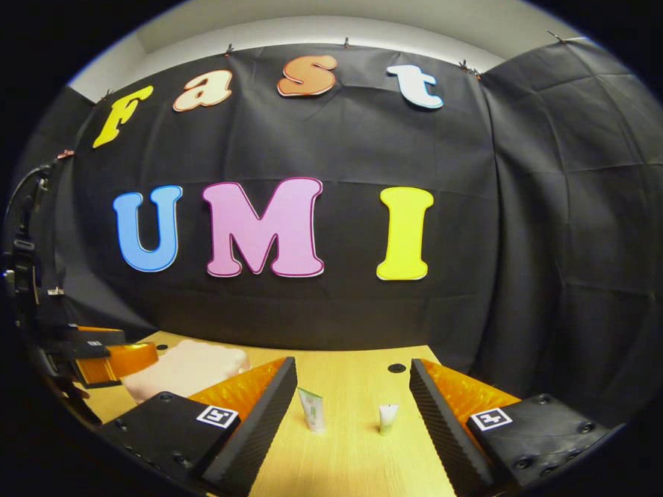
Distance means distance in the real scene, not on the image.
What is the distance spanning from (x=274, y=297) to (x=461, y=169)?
77.6 cm

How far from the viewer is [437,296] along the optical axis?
2.335 ft

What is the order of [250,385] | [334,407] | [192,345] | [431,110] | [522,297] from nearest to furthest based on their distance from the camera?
1. [250,385]
2. [334,407]
3. [192,345]
4. [522,297]
5. [431,110]

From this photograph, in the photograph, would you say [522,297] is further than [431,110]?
No

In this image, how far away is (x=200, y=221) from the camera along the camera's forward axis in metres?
0.65

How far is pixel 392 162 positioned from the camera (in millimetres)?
670

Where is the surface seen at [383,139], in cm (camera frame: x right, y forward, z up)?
(15.5, 66.6, 39.2)

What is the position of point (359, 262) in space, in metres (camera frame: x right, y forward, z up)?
(0.081, 0.684, -0.045)

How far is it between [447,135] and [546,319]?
0.79 m

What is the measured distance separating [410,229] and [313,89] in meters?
0.64

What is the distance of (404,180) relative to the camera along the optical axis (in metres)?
0.67

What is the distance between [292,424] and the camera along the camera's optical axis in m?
0.39

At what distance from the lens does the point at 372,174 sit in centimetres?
66.7

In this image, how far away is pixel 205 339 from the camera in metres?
0.75

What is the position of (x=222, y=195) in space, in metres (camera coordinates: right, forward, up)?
(-0.321, 0.634, 0.175)

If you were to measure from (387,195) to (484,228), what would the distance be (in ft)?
1.25

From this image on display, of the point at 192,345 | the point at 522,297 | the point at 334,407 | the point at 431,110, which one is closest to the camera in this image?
the point at 334,407

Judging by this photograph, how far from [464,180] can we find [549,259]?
0.42 meters

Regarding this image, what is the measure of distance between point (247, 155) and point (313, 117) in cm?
24.3

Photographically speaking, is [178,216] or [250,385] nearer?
[250,385]

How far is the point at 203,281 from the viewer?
0.67 meters

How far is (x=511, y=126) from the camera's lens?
61.3 cm
